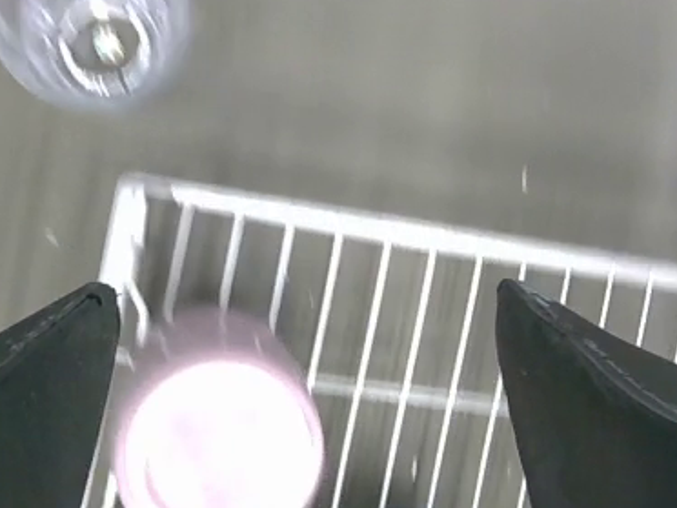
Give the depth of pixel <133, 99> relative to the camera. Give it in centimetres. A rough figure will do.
38 cm

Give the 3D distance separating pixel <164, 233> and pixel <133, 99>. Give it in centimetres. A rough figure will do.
8 cm

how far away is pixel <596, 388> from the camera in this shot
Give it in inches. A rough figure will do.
4 in

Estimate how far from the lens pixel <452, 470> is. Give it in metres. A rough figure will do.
0.45 m

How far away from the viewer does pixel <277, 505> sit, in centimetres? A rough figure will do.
28 cm

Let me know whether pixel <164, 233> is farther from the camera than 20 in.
no

